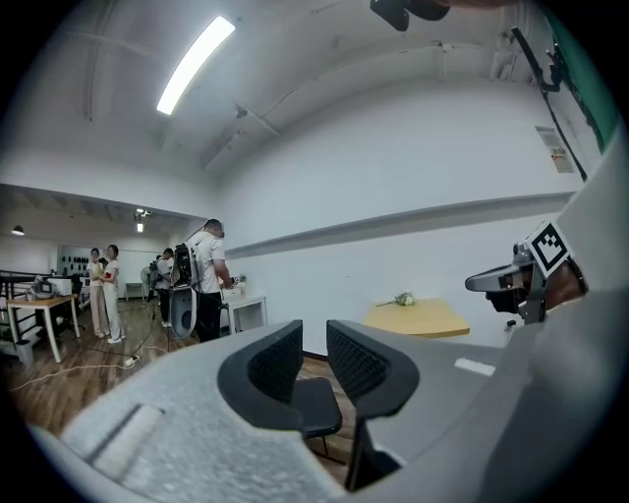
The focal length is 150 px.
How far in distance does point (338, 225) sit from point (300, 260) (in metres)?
0.635

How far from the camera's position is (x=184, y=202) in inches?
80.90

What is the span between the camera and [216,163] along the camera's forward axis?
2.344 m

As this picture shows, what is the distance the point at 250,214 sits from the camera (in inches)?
81.56

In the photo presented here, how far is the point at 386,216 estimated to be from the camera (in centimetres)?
121.6

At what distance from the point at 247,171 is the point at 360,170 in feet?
6.255

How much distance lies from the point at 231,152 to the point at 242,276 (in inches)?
85.42

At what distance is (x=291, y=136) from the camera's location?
1803mm

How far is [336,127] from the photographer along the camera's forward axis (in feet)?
4.828

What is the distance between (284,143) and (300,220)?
4.116ft

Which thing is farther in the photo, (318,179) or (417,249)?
(318,179)

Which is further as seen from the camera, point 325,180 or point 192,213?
point 192,213

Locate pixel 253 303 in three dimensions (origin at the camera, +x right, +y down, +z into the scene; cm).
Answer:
(-79.7, 70.6, 181.0)

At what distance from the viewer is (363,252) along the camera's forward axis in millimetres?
1402

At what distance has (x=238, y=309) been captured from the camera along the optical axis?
2.308 meters

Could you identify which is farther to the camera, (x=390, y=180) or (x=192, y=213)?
(x=192, y=213)

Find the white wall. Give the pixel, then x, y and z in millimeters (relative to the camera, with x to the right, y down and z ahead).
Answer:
(414, 246), at (895, -31, 1175)

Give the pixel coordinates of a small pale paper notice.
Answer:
(556,149)

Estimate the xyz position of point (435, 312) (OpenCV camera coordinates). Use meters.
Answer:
(0.799, 0.416, 0.766)
